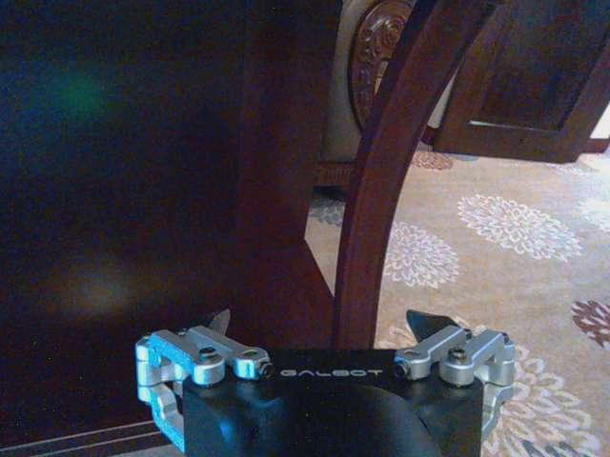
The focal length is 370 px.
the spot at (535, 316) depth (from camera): 98 cm
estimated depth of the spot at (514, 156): 201 cm
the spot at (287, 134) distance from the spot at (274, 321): 40 cm
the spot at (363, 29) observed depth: 102 cm
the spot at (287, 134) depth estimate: 81 cm
